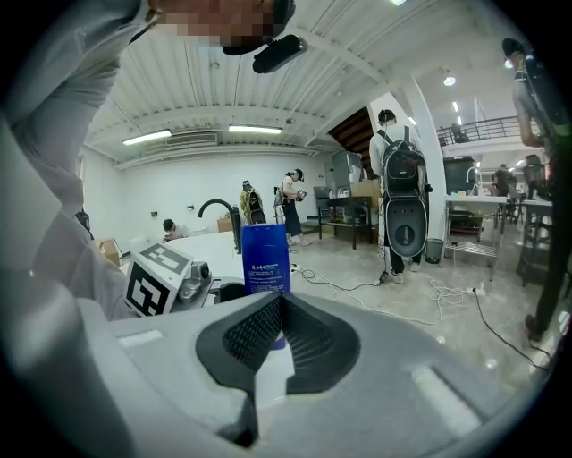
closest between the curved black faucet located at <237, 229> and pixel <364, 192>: curved black faucet located at <237, 229>
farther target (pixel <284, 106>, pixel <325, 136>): pixel <325, 136>
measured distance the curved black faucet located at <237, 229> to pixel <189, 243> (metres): 0.65
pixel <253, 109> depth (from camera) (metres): 2.15
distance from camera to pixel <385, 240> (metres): 1.52
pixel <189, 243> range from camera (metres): 0.96
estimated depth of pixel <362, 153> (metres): 3.20
